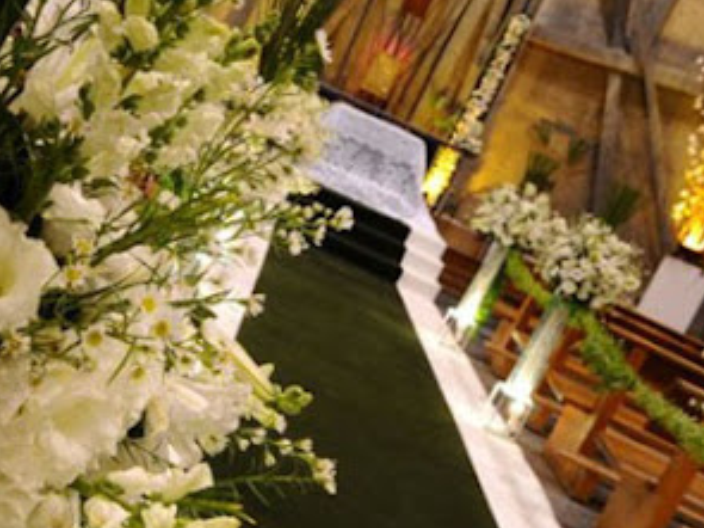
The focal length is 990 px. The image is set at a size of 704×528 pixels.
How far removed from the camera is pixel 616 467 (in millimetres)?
6114

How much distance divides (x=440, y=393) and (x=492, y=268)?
204 centimetres

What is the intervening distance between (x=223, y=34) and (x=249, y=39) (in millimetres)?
104

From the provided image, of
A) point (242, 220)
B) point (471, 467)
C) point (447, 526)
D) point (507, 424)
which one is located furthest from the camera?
point (507, 424)

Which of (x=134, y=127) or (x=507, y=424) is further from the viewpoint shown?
(x=507, y=424)

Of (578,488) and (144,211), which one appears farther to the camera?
(578,488)

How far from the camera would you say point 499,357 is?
842 centimetres

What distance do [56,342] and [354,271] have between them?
8.13 m

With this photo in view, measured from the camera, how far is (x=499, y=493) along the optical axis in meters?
5.29

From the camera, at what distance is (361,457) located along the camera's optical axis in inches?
182

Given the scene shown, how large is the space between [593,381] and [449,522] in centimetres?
434

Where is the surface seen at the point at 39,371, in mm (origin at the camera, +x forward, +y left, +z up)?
(723, 233, -81)

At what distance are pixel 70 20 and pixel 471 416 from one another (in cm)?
577

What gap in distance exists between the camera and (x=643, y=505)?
5.56 meters

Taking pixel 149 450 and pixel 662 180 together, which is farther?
pixel 662 180

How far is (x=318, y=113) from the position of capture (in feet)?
15.9

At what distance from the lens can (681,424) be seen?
4838 mm

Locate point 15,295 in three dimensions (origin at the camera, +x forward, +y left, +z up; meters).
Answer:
(0.70, 0.24, -0.02)

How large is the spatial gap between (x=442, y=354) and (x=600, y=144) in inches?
330

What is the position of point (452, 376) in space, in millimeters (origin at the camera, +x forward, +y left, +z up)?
(7157, -683, -780)

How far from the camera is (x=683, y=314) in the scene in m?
14.3

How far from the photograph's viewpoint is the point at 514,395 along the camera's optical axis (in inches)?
251

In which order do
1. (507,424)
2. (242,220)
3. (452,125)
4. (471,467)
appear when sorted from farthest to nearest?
1. (452,125)
2. (507,424)
3. (471,467)
4. (242,220)
